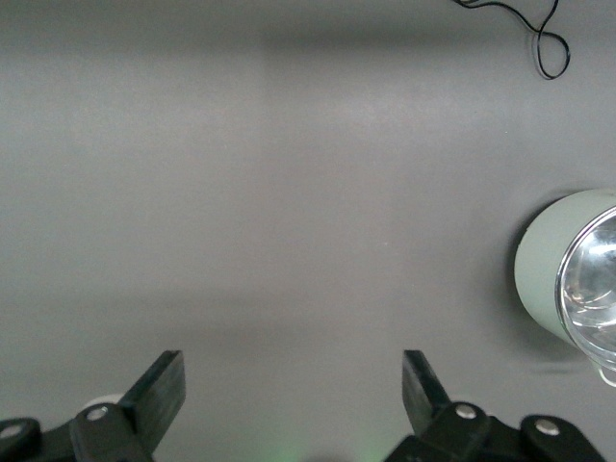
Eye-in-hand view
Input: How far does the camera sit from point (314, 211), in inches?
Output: 24.3in
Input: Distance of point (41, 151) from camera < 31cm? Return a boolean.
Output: false
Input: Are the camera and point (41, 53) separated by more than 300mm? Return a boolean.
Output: true
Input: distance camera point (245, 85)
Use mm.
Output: 590mm
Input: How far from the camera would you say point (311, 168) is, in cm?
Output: 60.8cm
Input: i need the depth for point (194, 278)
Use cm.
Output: 64.0cm
